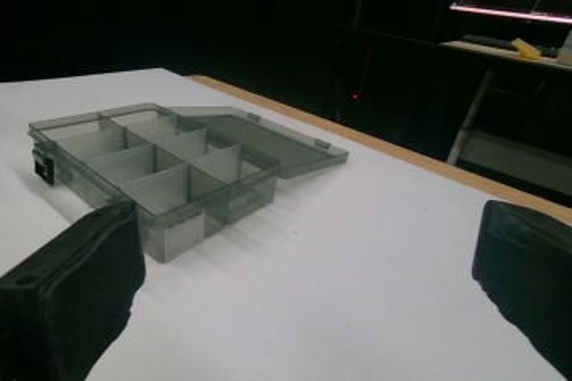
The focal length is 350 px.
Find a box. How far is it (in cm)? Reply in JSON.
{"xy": [193, 162], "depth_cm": 28.8}
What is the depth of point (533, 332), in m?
0.071
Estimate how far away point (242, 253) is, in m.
0.259
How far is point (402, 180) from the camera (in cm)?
40.3
